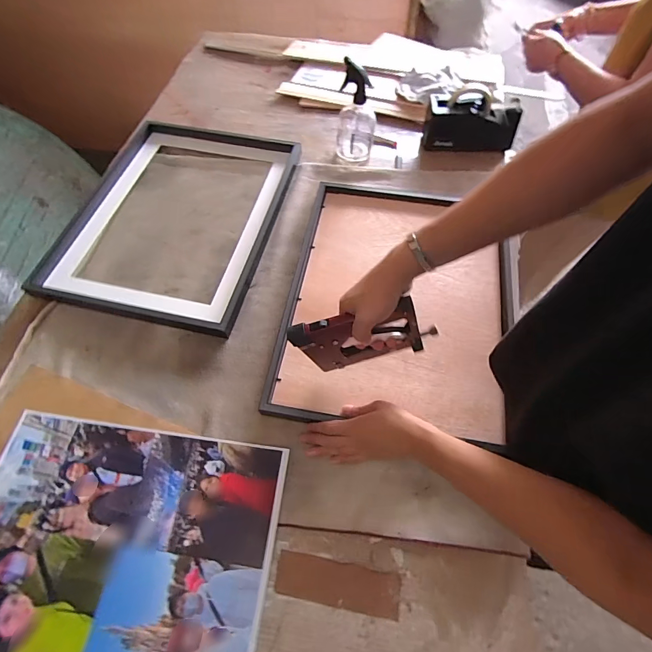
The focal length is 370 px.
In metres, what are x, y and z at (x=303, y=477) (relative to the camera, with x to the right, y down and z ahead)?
(-0.032, 0.218, 0.530)

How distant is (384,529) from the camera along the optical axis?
49.9 cm

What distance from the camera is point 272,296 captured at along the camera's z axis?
0.670 m

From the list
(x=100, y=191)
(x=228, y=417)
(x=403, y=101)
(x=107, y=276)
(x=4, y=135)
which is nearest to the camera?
(x=228, y=417)

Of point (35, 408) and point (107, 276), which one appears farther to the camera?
point (107, 276)

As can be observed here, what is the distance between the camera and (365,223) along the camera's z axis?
73.9 centimetres

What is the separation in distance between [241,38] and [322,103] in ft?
1.308

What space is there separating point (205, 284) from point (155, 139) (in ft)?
1.431

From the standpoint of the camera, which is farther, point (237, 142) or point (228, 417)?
point (237, 142)

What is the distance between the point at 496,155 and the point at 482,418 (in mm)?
647

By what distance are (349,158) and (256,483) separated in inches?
27.77

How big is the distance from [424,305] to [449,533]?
13.77 inches

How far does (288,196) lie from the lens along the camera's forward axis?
2.585 feet

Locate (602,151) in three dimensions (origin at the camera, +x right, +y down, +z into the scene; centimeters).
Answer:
(23.4, -14.8, 31.2)

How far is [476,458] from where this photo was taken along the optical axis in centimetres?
42.5

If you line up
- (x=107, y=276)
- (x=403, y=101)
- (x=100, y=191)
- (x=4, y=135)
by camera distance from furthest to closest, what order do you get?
(x=4, y=135)
(x=403, y=101)
(x=100, y=191)
(x=107, y=276)

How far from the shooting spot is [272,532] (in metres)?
0.500

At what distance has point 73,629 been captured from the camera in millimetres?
458

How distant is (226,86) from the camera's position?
1008mm

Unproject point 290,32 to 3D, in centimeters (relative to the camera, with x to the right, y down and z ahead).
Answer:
(-17.2, -141.6, 177.6)

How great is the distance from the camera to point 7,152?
1252 mm

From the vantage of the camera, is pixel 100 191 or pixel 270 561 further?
pixel 100 191

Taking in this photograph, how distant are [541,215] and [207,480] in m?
0.531
